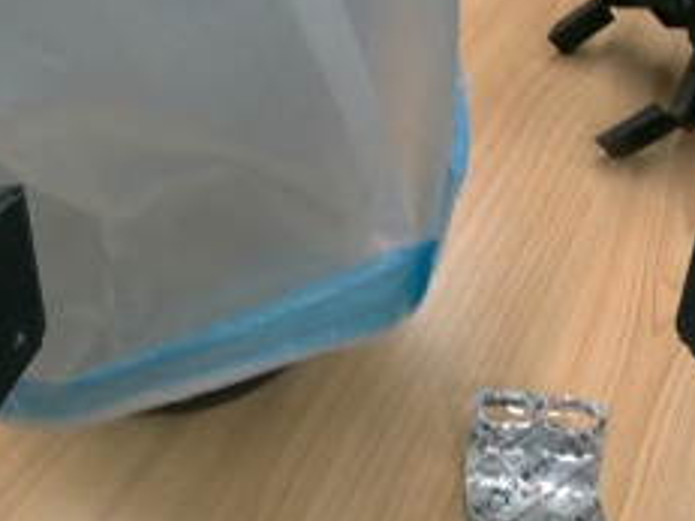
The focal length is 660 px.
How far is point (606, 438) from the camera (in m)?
0.301
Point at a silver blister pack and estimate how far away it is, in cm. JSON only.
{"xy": [534, 456], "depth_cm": 28.4}
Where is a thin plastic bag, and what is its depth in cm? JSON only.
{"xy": [133, 31], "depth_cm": 10.1}
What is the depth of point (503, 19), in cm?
47.7
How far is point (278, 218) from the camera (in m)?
0.151
